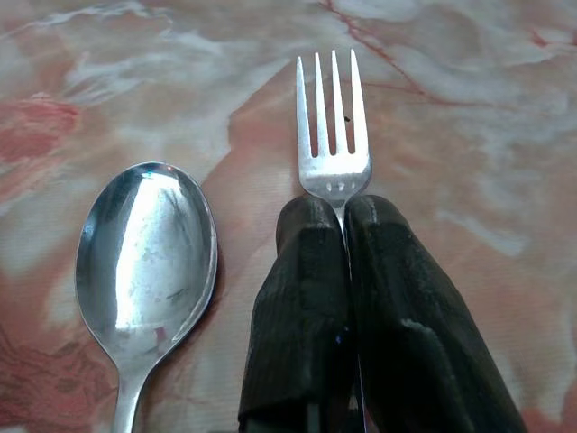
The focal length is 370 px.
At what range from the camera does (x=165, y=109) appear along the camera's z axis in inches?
6.41

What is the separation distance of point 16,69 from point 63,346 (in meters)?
0.154

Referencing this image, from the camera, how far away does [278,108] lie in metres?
0.163

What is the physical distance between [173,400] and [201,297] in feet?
0.088

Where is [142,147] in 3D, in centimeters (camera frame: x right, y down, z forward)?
(-6.0, -2.7, 14.9)

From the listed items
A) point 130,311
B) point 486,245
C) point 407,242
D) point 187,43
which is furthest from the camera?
point 187,43

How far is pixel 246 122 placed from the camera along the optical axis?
158 millimetres

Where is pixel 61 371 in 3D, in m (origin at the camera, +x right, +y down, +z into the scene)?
(-0.062, 0.043, 0.097)

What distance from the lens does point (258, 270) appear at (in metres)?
0.114

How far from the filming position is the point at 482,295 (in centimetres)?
11.1

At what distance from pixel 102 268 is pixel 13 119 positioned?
108 millimetres

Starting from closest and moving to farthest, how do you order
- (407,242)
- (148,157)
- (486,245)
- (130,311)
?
(407,242)
(130,311)
(486,245)
(148,157)

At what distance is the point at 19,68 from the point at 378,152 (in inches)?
7.22

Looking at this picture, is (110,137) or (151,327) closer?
(151,327)

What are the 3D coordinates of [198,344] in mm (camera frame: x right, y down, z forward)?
(-25, 37, 101)

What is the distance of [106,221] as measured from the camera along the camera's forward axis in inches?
4.16

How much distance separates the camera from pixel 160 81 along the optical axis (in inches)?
6.91

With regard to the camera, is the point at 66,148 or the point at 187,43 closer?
the point at 66,148

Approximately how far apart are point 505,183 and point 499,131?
33mm

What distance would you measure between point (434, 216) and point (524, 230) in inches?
1.25

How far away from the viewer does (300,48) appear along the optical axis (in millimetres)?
195

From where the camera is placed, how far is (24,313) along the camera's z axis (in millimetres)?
107

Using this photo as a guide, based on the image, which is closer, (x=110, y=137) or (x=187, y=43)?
(x=110, y=137)
